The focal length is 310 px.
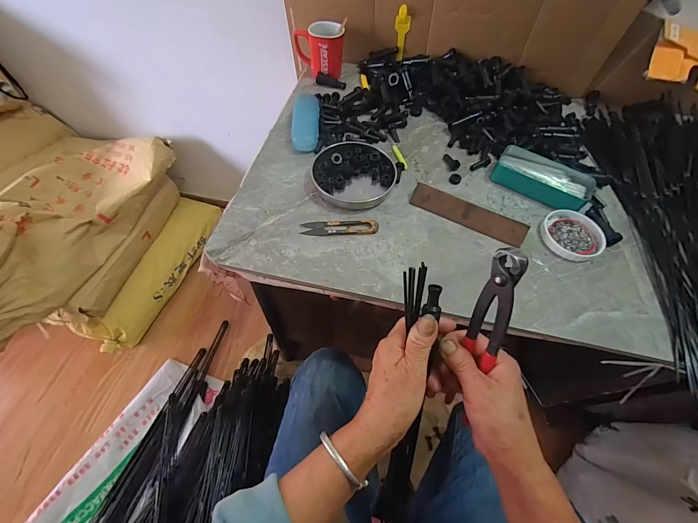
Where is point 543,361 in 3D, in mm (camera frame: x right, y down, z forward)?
(586, 301, 949)

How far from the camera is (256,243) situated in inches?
18.26

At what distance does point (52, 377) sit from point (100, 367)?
178 millimetres

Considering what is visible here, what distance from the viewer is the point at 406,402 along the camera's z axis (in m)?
0.277

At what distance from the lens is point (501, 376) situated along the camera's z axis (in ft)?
0.950

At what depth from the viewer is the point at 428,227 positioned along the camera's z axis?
1.633ft

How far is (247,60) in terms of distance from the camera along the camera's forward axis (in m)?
0.922

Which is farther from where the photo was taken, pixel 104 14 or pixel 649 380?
pixel 104 14

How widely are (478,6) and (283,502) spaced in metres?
0.886

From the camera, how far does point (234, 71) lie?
0.941 meters

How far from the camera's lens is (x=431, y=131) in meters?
0.639

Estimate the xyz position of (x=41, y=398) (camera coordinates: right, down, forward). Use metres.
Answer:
(-1.064, 0.476, 1.064)

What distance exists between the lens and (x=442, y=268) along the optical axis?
1.498 ft

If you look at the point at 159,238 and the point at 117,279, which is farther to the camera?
the point at 159,238

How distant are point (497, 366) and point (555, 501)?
0.110m

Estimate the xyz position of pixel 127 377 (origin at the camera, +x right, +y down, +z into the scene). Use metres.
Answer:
(-0.779, 0.408, 1.086)

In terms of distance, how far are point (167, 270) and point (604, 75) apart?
1457 mm

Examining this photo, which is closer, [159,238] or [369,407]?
[369,407]

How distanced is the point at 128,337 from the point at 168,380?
0.201 meters

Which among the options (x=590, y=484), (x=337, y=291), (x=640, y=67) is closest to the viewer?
(x=337, y=291)

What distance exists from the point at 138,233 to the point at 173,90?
19.32 inches

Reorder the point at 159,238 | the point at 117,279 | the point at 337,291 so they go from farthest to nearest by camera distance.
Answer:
the point at 159,238 → the point at 117,279 → the point at 337,291

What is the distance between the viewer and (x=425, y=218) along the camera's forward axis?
0.508m
